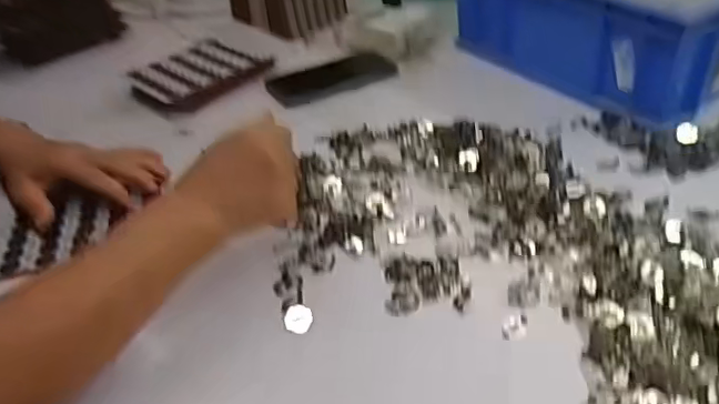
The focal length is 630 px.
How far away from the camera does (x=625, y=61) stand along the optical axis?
2.148 feet

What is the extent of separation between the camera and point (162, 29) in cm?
98.9

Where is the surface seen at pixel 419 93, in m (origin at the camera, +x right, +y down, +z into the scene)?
(0.072, -0.129, 0.754)

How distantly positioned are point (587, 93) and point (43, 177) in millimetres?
576

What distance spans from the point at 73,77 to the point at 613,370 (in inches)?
29.16

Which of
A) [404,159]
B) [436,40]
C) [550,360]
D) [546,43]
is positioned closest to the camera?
[550,360]

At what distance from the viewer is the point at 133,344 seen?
0.439 meters

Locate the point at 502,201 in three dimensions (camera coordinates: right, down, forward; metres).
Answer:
(0.131, -0.001, 0.582)

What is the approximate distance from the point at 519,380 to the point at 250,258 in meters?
0.240

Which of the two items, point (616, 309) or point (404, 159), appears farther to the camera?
point (404, 159)

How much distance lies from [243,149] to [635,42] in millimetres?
423

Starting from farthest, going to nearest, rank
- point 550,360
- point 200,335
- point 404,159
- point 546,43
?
1. point 546,43
2. point 404,159
3. point 200,335
4. point 550,360

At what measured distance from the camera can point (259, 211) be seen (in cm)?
46.7

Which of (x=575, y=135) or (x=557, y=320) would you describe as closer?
(x=557, y=320)

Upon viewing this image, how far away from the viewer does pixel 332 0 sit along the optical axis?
3.096 feet

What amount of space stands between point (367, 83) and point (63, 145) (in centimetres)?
35.9

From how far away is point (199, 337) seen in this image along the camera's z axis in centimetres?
48.6

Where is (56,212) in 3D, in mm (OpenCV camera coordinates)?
(-293, 10, 611)

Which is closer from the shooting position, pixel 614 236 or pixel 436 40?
pixel 614 236

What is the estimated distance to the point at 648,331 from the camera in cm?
44.4

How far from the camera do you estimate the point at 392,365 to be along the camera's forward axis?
0.429 metres

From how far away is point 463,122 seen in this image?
69.5 cm

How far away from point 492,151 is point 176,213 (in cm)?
33.2
